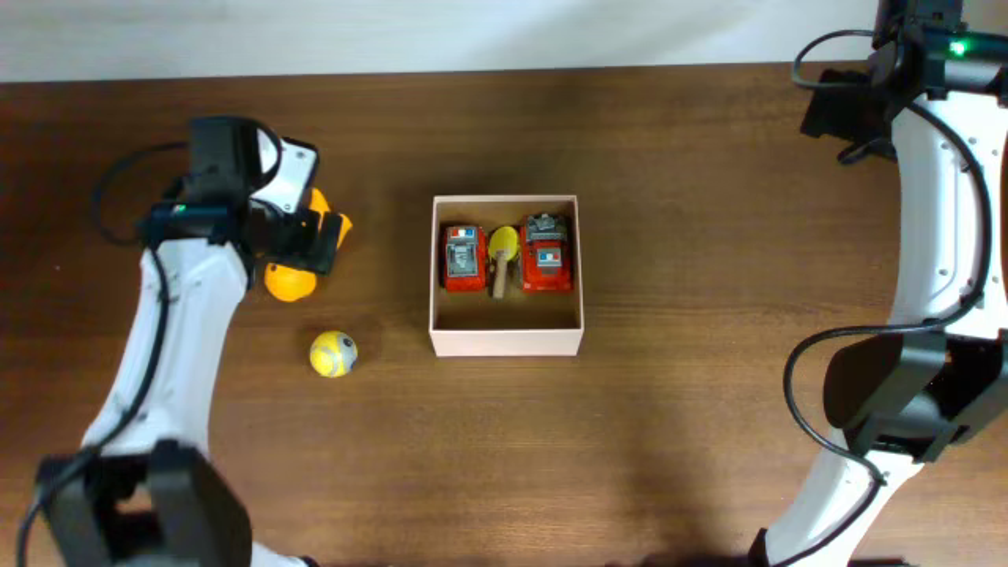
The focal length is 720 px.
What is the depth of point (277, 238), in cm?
69.7
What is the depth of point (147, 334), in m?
0.486
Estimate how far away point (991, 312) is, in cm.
47.6
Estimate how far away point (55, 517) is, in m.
0.414
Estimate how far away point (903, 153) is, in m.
0.549
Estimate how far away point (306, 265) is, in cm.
74.5
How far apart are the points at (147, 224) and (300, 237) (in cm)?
19.8
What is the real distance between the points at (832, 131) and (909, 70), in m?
0.180
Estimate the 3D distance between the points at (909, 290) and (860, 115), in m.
0.232
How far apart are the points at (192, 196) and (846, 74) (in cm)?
62.8
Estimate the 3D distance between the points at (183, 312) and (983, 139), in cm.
57.5
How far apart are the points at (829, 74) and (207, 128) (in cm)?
60.5
